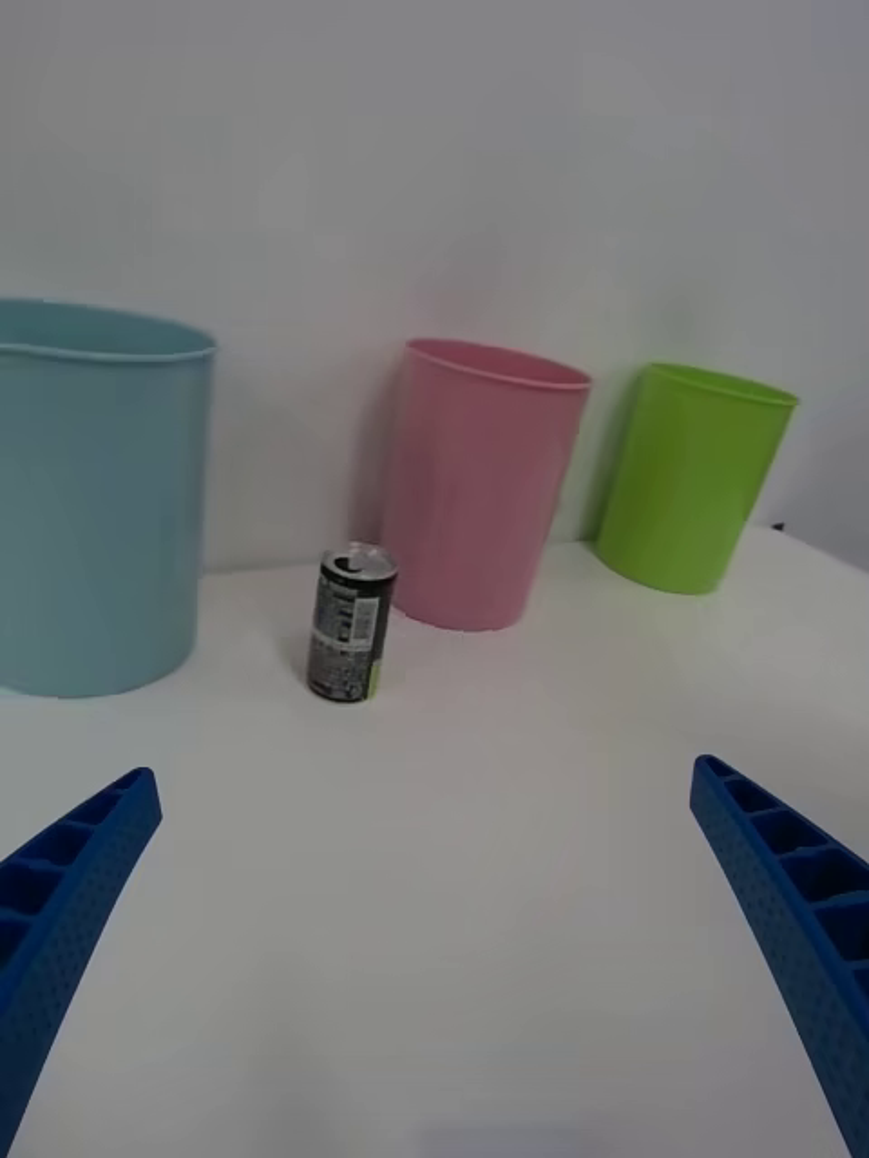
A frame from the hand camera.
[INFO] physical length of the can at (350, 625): 11 cm.
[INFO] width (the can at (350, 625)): 5 cm.
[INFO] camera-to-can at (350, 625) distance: 47 cm.
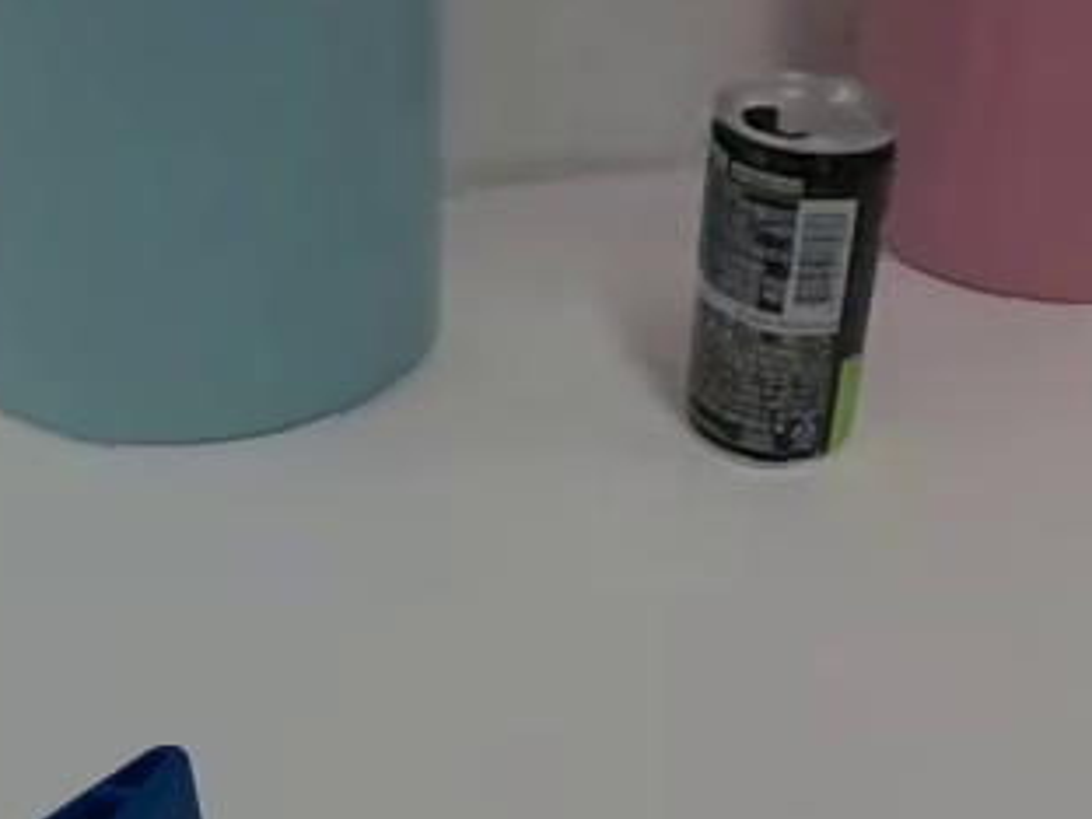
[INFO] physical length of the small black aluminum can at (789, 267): 11 cm.
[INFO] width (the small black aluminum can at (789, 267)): 5 cm.
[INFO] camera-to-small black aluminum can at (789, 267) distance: 37 cm.
